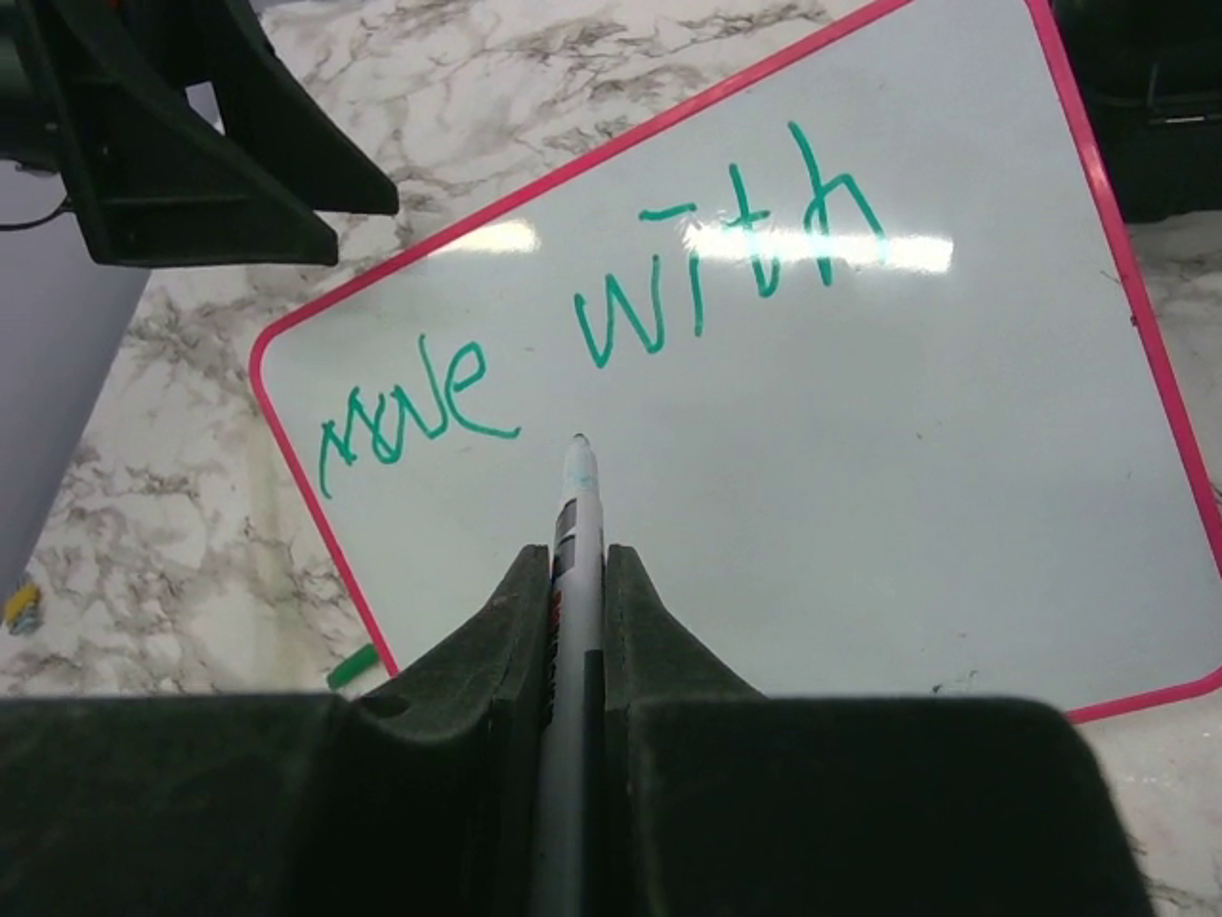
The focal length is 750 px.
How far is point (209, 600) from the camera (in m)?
0.55
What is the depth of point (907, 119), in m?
0.26
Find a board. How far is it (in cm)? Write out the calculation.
Location: (833, 310)
Endpoints: (348, 583), (1150, 309)
Size in the image = sqrt((1150 - 348)**2 + (583 - 309)**2) = 848 px
True size ~ 34.5 cm
Distance from the camera = focal length * true size / size in the image = 750 * 34.5 / 848 = 30.5 cm
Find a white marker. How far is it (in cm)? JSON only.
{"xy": [575, 629], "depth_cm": 11.1}
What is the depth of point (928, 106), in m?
0.26
